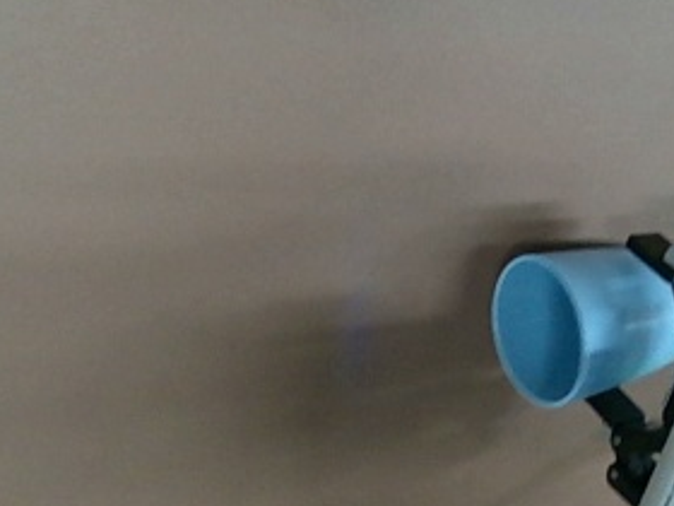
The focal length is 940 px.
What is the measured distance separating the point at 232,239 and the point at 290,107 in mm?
68

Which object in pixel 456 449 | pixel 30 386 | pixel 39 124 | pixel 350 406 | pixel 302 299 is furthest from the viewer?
pixel 456 449

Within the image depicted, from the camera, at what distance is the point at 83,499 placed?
0.47m

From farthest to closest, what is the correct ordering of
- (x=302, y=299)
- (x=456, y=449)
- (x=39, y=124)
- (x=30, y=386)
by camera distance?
(x=456, y=449), (x=302, y=299), (x=30, y=386), (x=39, y=124)

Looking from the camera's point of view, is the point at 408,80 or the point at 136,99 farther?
the point at 408,80

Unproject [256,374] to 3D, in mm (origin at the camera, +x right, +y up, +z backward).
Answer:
(-40, -62, -477)

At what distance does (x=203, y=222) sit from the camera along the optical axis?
1.440 feet

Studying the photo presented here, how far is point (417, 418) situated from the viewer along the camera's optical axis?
1.707 ft

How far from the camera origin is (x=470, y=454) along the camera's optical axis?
1.780 ft

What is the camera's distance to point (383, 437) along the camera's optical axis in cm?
51.7

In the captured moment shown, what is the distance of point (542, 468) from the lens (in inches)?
22.28

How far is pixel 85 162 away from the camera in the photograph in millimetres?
412

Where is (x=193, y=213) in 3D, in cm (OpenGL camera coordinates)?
(-6.5, 1.8, -43.6)

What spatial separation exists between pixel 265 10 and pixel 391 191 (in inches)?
4.26

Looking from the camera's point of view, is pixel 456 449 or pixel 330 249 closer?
pixel 330 249

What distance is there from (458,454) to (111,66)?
0.29 metres

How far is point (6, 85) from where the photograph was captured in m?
0.39

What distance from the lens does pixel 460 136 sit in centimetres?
46.6

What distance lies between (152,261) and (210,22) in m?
0.11

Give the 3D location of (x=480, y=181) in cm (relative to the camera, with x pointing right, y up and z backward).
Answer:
(7.4, 3.7, -47.9)

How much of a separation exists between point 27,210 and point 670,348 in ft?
0.99

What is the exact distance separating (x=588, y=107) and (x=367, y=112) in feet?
0.41

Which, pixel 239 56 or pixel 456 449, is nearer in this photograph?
pixel 239 56
